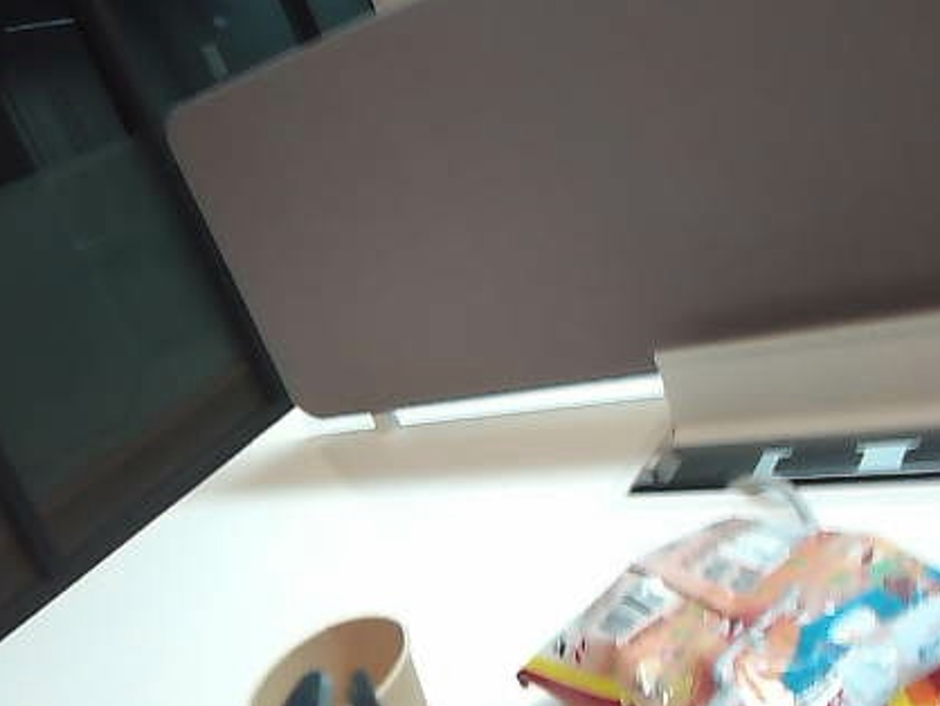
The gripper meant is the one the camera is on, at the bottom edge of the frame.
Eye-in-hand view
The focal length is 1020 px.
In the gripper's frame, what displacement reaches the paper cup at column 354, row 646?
1.1 inches left, 11.7 inches down, 10.0 inches forward.

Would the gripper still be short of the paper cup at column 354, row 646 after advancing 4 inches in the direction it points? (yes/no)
Yes.

